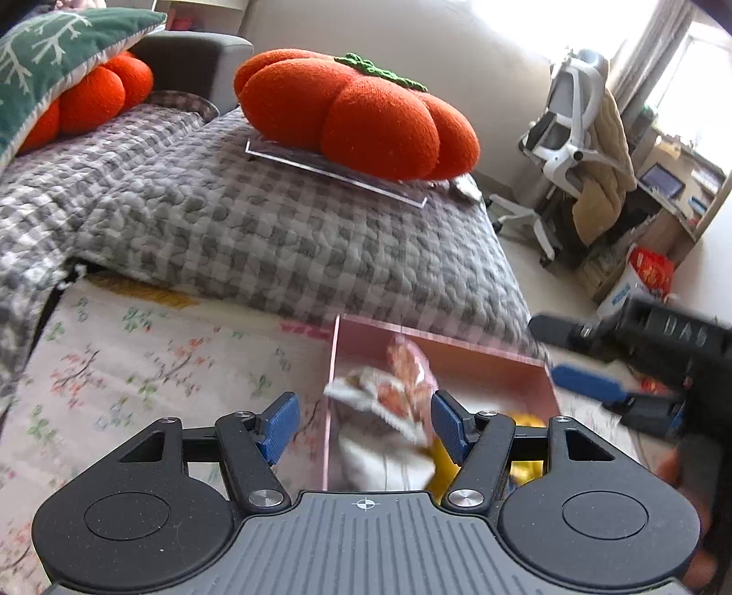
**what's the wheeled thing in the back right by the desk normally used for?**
sitting at a desk

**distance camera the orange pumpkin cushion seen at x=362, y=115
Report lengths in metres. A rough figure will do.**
0.31 m

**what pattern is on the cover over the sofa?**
grey and white checks

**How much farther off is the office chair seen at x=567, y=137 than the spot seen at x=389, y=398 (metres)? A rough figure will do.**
1.00 m

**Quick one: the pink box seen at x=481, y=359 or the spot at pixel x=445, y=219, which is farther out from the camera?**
the spot at pixel x=445, y=219

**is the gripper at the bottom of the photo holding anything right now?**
no, its jaws are open with nothing between them.

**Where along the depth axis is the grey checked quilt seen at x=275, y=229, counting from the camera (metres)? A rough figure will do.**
0.31 m

